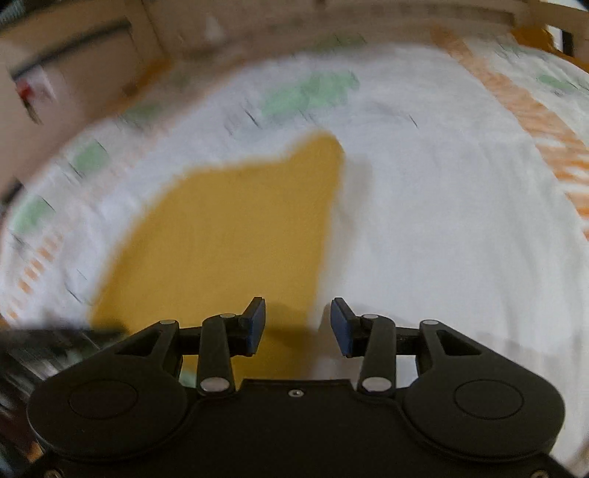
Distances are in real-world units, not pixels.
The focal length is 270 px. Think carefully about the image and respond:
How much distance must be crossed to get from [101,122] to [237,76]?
1.942 feet

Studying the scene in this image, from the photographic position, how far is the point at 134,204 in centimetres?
38.7

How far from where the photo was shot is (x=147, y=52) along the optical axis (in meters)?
1.035

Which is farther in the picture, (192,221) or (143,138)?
(143,138)

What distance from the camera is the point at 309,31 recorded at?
94.4 centimetres

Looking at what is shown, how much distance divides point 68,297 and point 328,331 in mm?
350

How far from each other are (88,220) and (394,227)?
1.692 ft

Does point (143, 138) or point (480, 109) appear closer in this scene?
point (480, 109)

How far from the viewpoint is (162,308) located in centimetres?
18.9

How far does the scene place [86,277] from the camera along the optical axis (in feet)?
0.953

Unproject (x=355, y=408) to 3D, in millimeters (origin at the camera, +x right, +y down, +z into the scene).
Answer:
(12, 35, 50)

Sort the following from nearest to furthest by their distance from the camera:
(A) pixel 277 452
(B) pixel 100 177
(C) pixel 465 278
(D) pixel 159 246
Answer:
(A) pixel 277 452
(C) pixel 465 278
(D) pixel 159 246
(B) pixel 100 177

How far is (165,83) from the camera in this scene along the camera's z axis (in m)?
0.900

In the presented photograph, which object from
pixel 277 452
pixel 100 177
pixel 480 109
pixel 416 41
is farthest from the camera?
pixel 416 41

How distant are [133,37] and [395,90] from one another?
1375 mm

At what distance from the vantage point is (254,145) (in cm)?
41.0

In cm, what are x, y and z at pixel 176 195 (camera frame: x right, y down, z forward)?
(-12.6, -4.8, 26.7)

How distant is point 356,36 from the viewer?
82.3cm

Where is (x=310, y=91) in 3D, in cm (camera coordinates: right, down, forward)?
(2.8, -32.0, 52.4)

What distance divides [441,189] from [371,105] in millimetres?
239

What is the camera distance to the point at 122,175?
534 millimetres

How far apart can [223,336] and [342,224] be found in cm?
15.9

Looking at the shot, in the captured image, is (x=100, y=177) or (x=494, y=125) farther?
(x=100, y=177)
